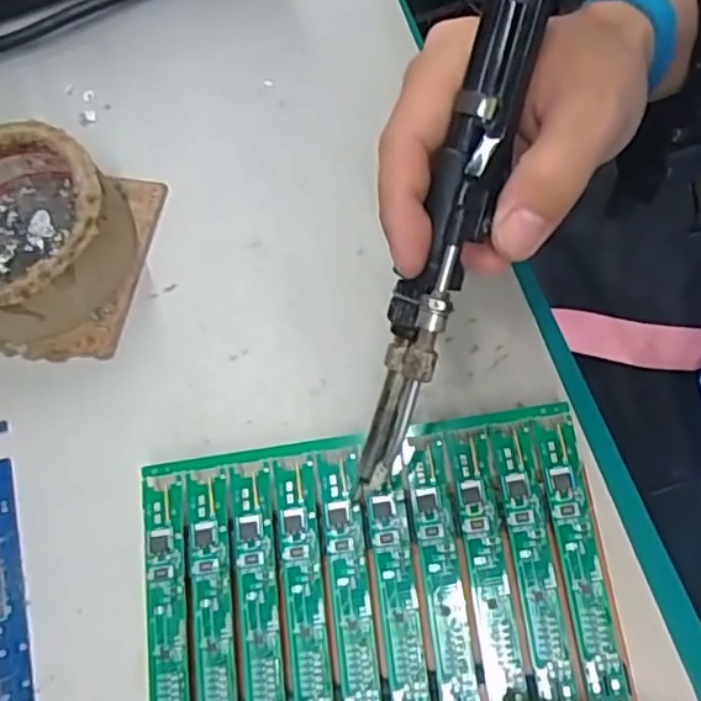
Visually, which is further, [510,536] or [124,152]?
[124,152]

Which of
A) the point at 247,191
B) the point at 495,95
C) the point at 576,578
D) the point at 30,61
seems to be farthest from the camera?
the point at 30,61

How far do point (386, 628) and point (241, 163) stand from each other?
8.47 inches

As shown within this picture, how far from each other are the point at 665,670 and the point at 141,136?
0.323 metres

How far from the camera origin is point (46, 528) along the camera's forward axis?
30.0 centimetres

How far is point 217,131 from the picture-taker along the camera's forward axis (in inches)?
13.81

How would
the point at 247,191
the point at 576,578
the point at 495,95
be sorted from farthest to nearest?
the point at 247,191
the point at 576,578
the point at 495,95

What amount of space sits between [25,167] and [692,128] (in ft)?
1.012

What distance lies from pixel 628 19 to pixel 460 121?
9.5cm

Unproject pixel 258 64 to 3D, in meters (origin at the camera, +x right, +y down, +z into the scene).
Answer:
(-0.045, -0.141, 0.355)

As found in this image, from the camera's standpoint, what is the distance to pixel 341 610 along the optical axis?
10.34 inches

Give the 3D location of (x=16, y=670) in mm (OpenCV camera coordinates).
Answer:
(-123, 119, 284)

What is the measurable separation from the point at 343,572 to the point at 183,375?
0.357ft

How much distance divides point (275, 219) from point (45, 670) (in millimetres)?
201

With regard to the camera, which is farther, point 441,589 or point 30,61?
point 30,61

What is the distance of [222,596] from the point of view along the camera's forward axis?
0.270 meters

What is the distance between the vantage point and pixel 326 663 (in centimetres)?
25.9

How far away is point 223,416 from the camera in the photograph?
0.998 ft

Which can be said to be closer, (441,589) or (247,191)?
(441,589)

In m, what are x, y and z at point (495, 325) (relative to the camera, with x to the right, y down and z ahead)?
(0.062, -0.011, 0.297)

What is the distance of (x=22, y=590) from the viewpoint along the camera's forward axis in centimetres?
29.4

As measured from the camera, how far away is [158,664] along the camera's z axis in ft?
0.875

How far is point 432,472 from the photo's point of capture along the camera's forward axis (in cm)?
27.1
